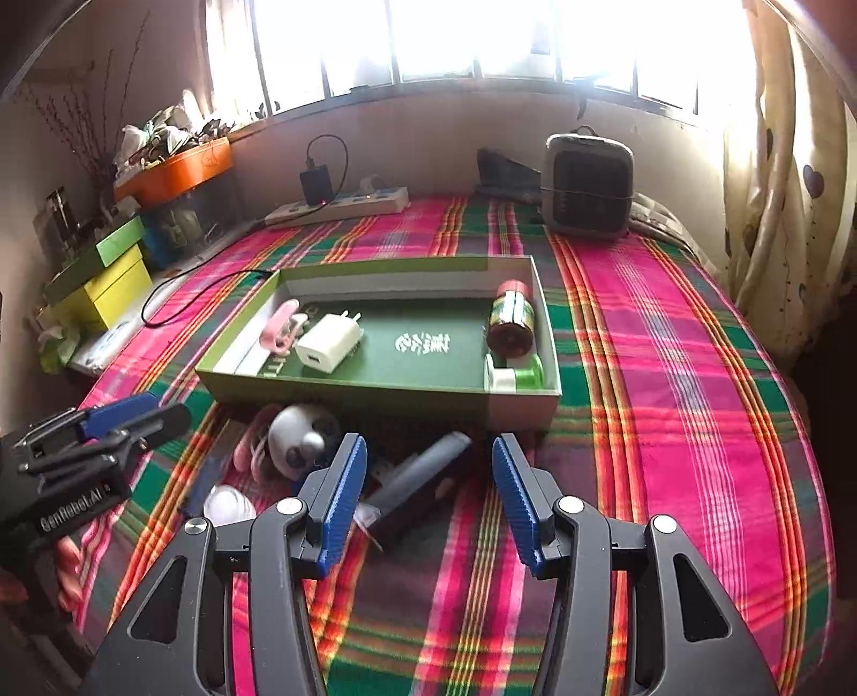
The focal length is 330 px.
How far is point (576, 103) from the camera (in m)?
0.377
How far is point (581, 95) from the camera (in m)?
0.363
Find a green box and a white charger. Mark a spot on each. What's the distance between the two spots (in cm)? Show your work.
Green box: at (435, 295), depth ≈ 28.4 cm
White charger: at (331, 339), depth ≈ 22.5 cm
Difference in the image plane ≈ 8.5 cm
Depth difference = 28.4 − 22.5 = 5.9 cm
Straight-line distance = √(difference in the image plane² + depth difference²) = √(8.5² + 5.9²) = 10.3 cm
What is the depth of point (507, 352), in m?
0.218
